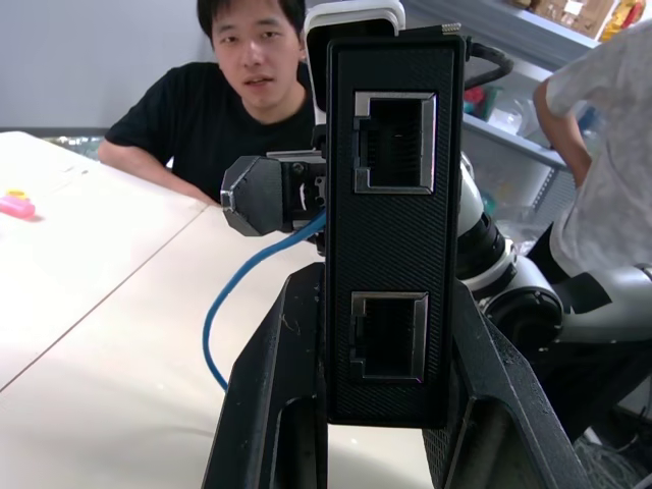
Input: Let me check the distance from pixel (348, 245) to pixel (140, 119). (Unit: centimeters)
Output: 82.0cm
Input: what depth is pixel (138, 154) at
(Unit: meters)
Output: 0.767m
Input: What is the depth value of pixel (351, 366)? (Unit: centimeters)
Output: 6.7cm
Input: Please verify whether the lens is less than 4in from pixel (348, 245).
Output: Yes
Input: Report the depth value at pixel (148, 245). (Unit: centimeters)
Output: 53.3cm
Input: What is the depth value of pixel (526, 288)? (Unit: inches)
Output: 11.4in
